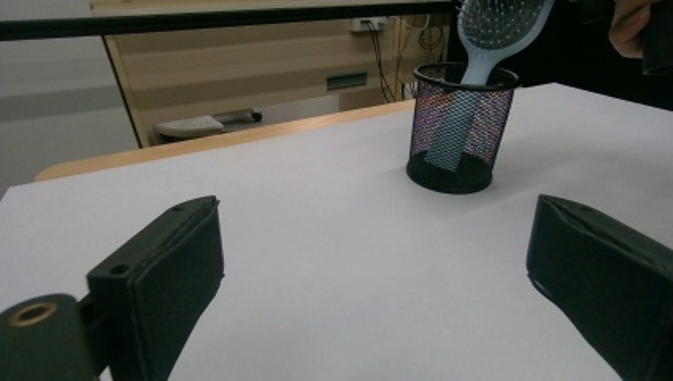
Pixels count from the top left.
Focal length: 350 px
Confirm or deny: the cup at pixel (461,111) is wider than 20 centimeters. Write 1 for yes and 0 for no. 0
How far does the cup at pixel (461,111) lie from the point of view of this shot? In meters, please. Roughly 0.278 meters.
